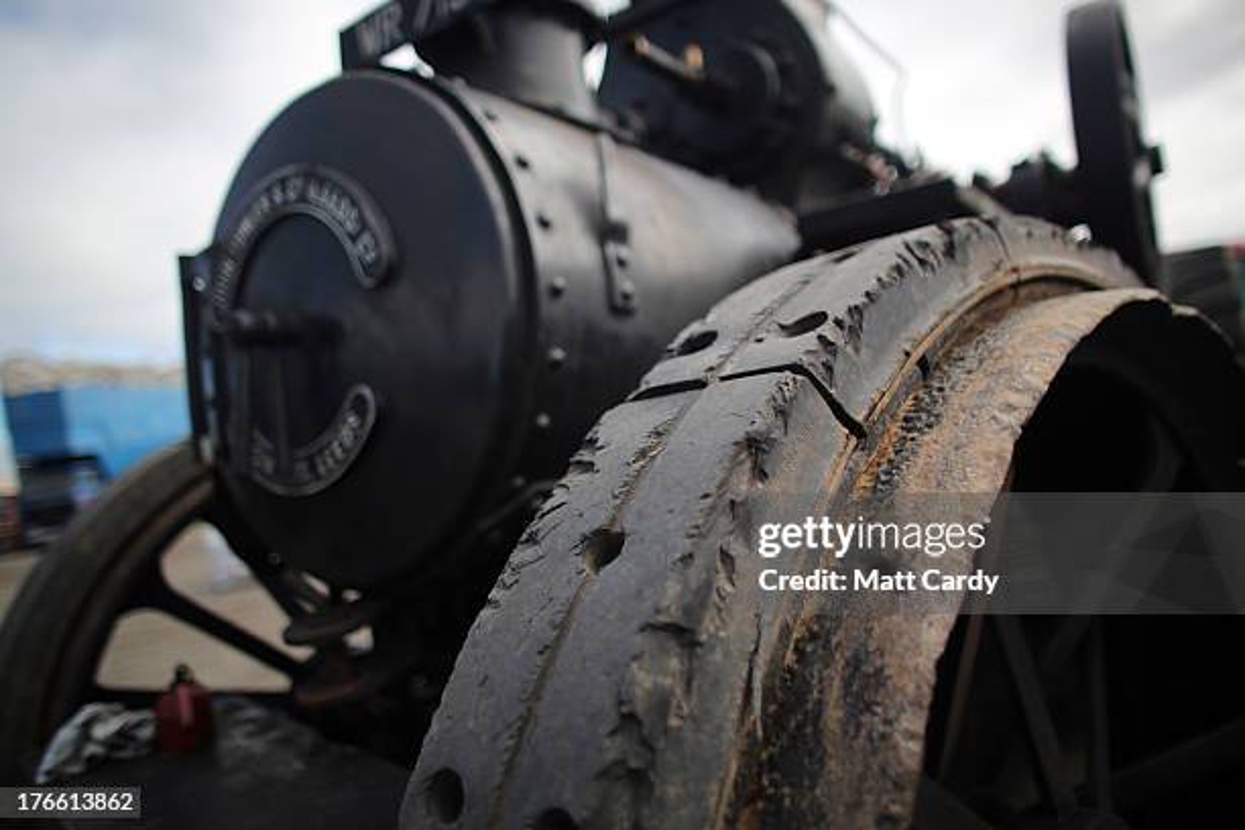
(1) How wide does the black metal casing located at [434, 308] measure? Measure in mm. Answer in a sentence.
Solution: Edge to edge, the black metal casing located at [434, 308] spans 843mm.
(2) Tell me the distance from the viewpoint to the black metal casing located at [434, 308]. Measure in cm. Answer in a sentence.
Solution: Looking through the camera, the black metal casing located at [434, 308] is about 190.9cm away.
